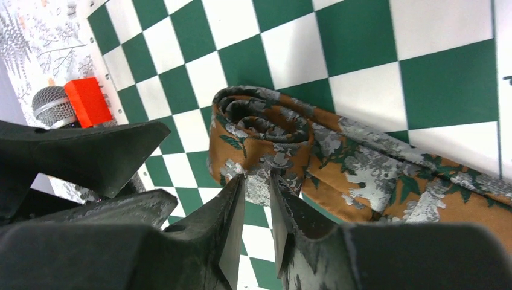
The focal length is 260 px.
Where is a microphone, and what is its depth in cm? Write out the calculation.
Location: (54, 111)
Opposite edges: (36, 118), (70, 104)
Apparent size = √((70 - 36)² + (118 - 104)²) = 37 px
Real size ≈ 3.9 cm
Distance from the camera = focal length × real size / apparent size = 260 × 3.9 / 37 = 27.4 cm
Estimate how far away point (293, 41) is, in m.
0.157
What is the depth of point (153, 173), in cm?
29.1
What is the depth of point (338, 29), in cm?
14.2
